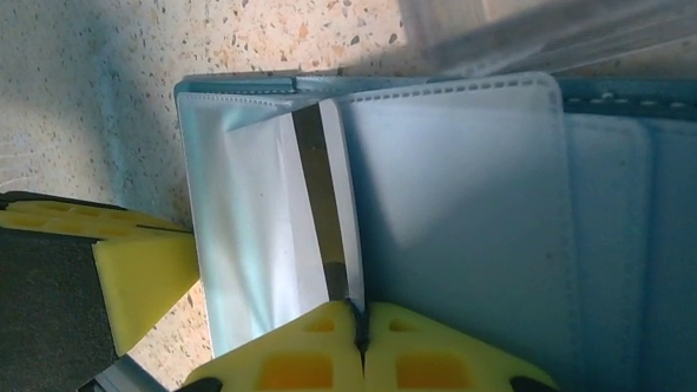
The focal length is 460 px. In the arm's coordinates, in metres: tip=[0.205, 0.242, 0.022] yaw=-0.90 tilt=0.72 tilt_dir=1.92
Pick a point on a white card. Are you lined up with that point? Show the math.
White card: pixel (268, 222)
Spot straight below the gripper: (412, 292)
Offset right in the picture: about -0.042 m
Offset up in the picture: about 0.008 m
Picture right, in the arm's axes = (cos(yaw), sin(yaw)) = (cos(-0.90), sin(-0.90)) = (0.622, -0.783)
Picture up, in the arm's axes = (-sin(yaw), cos(yaw)) = (0.783, 0.622)
Move = offset right * picture right + offset up * picture up = -0.042 * (0.622, -0.783) + 0.008 * (0.783, 0.622) = (-0.020, 0.038) m
Goal = tip + move = (0.205, 0.242) + (-0.020, 0.038) = (0.185, 0.280) m
Distance to move = sqrt((-0.020)^2 + 0.038^2) = 0.043 m
Lined up (within 0.02 m)? 0.043 >= 0.02, so no
